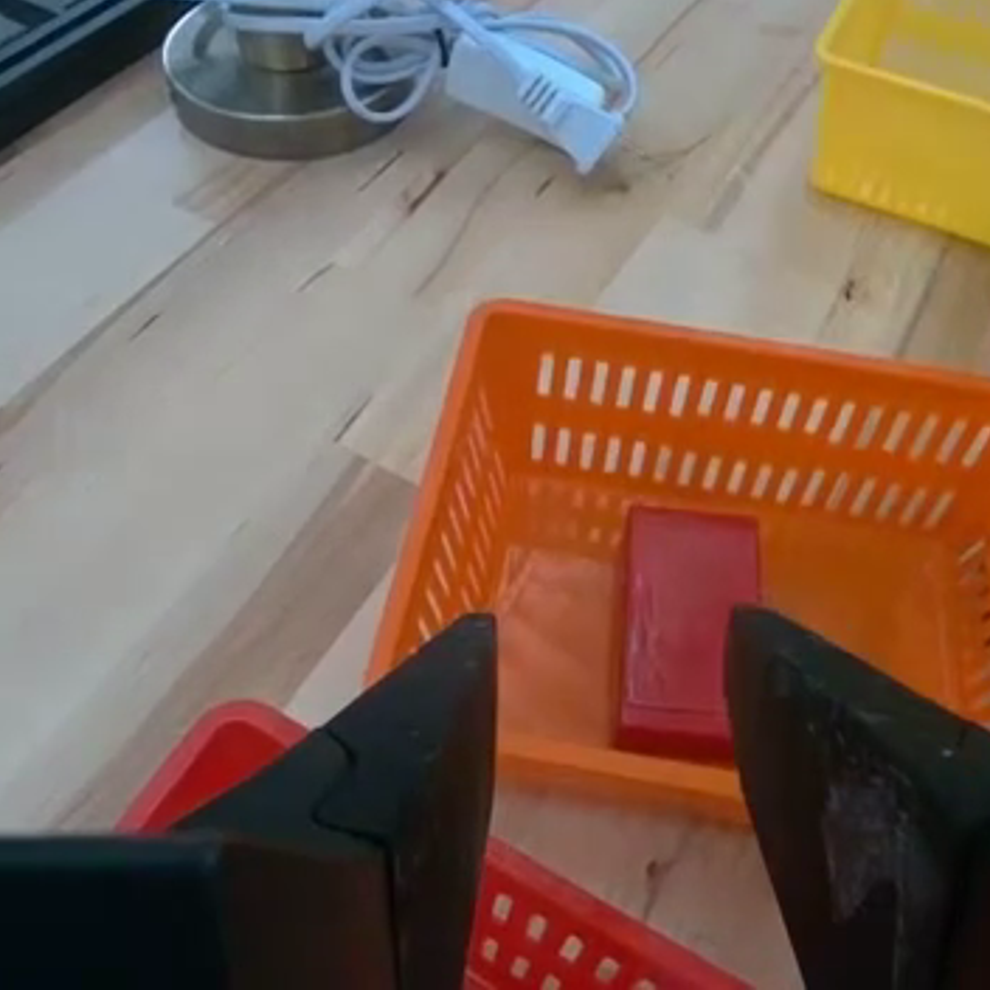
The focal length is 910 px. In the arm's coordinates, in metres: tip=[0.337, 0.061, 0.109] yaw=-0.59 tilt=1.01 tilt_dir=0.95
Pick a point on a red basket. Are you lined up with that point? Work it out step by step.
Red basket: pixel (552, 937)
Going straight down, the gripper lands at: (558, 903)
Error right in the image ≈ -0.004 m
Error up in the image ≈ -0.017 m
Image right, in the arm's axes = (cos(yaw), sin(yaw)) = (cos(-0.59), sin(-0.59)) = (0.831, -0.556)
Image up, in the arm's axes = (-sin(yaw), cos(yaw)) = (0.556, 0.831)
Move = error right × image right + error up × image up = -0.004 × (0.831, -0.556) + (-0.017) × (0.556, 0.831) = (-0.013, -0.012) m
Target = tip + move = (0.337, 0.061) + (-0.013, -0.012) = (0.324, 0.049) m
Distance to move = √((-0.013)² + (-0.012)²) = 0.018 m
Lined up (within 0.02 m)? 0.018 < 0.02, so yes
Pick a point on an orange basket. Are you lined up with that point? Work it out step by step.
Orange basket: pixel (915, 479)
Going straight down, the gripper lands at: (558, 903)
Error right in the image ≈ 0.097 m
Error up in the image ≈ 0.103 m
Image right, in the arm's axes = (cos(yaw), sin(yaw)) = (cos(-0.59), sin(-0.59)) = (0.831, -0.556)
Image up, in the arm's axes = (-sin(yaw), cos(yaw)) = (0.556, 0.831)
Move = error right × image right + error up × image up = 0.097 × (0.831, -0.556) + 0.103 × (0.556, 0.831) = (0.138, 0.032) m
Target = tip + move = (0.337, 0.061) + (0.138, 0.032) = (0.475, 0.093) m
Distance to move = √(0.138² + 0.032²) = 0.142 m
Lined up (within 0.02 m)? 0.142 ≥ 0.02, so no
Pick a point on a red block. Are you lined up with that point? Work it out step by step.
Red block: pixel (690, 552)
Going straight down, the gripper lands at: (558, 903)
Error right in the image ≈ 0.034 m
Error up in the image ≈ 0.080 m
Image right, in the arm's axes = (cos(yaw), sin(yaw)) = (cos(-0.59), sin(-0.59)) = (0.831, -0.556)
Image up, in the arm's axes = (-sin(yaw), cos(yaw)) = (0.556, 0.831)
Move = error right × image right + error up × image up = 0.034 × (0.831, -0.556) + 0.080 × (0.556, 0.831) = (0.073, 0.048) m
Target = tip + move = (0.337, 0.061) + (0.073, 0.048) = (0.410, 0.109) m
Distance to move = √(0.073² + 0.048²) = 0.087 m
Lined up (within 0.02 m)? 0.087 ≥ 0.02, so no
